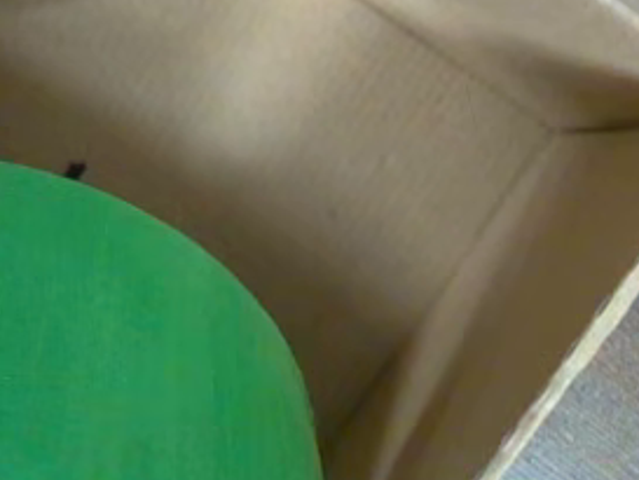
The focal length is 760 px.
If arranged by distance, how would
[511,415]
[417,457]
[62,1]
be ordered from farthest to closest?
[62,1]
[417,457]
[511,415]

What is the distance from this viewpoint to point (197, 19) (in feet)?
0.76

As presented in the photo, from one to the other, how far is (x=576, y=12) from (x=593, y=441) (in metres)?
0.15

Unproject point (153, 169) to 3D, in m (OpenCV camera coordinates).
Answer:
(-0.052, -0.022, 0.236)

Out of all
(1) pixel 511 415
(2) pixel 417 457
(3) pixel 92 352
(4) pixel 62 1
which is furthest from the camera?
(4) pixel 62 1

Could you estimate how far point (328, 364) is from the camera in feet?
0.80

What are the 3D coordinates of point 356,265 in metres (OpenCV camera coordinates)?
(0.012, 0.008, 0.241)

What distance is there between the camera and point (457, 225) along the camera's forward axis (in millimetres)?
240

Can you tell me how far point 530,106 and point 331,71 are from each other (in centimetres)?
6.1

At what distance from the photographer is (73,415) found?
0.06 metres

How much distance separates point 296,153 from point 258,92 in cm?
2.2

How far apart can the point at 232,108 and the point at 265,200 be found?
3.0 centimetres

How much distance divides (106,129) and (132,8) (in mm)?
38

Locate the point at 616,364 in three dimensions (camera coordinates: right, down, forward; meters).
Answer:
(0.096, 0.040, 0.246)

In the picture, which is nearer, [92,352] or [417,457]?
[92,352]

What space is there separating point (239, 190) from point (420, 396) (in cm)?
8.5

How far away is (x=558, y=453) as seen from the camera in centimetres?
24.9

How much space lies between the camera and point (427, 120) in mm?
237

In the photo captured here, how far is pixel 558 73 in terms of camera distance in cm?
18.9

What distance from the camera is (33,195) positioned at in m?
0.08

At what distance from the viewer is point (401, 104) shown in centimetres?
23.6

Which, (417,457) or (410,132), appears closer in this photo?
(417,457)
